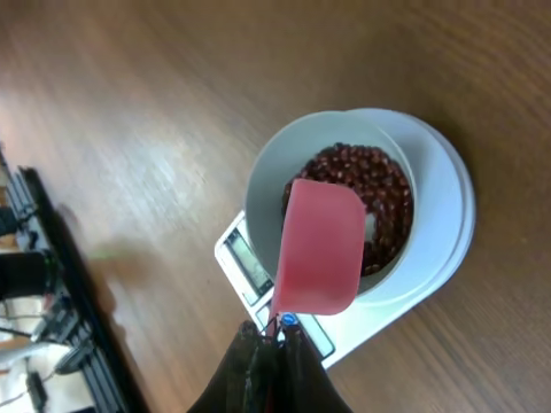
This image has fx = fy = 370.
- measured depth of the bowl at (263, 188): 11 inches
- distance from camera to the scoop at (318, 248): 5 inches
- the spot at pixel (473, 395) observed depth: 10 inches
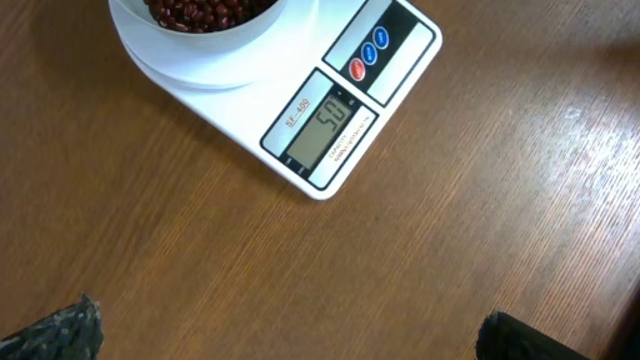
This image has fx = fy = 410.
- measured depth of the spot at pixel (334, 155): 11 inches
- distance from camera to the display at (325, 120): 11 inches
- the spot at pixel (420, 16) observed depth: 12 inches
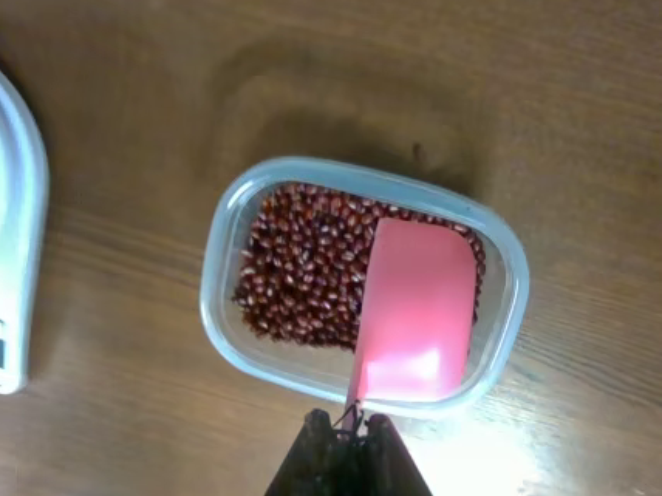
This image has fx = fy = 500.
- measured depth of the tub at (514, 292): 10 inches
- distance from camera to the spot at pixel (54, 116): 13 inches
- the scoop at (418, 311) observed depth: 5 inches
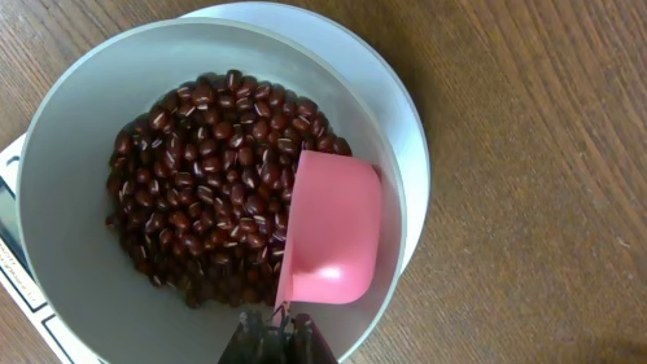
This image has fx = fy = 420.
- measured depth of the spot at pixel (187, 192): 6 inches
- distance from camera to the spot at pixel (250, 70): 6 inches
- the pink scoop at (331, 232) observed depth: 5 inches
